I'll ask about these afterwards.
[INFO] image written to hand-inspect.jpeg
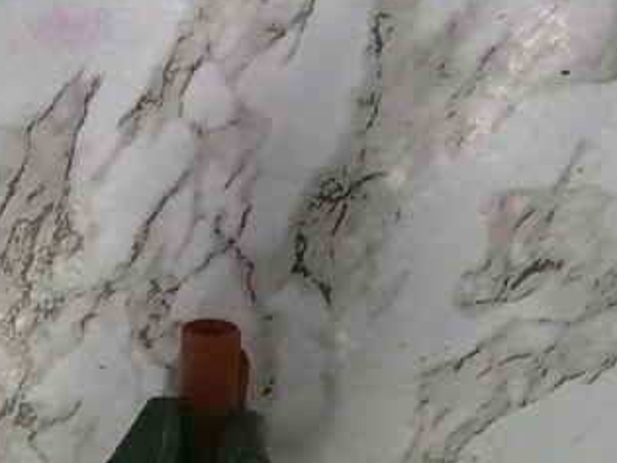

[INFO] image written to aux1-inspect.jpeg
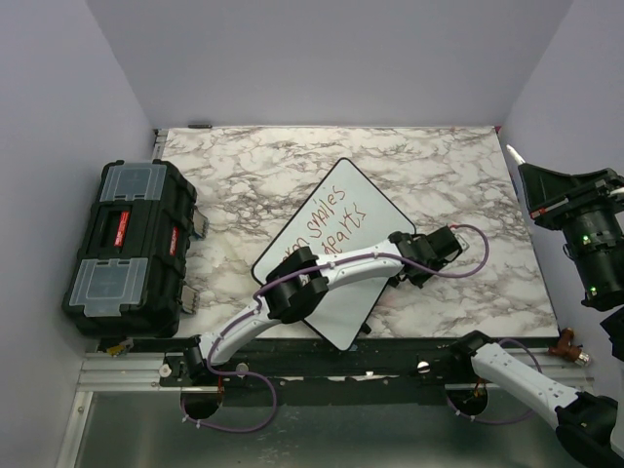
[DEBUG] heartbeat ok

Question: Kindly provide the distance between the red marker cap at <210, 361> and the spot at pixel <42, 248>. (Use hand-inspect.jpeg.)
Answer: 38 mm

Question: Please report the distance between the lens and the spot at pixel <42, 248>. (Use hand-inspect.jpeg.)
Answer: 141 mm

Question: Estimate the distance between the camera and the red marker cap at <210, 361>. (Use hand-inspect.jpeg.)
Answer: 140 mm

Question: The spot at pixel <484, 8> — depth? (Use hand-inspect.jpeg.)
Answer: 140 mm

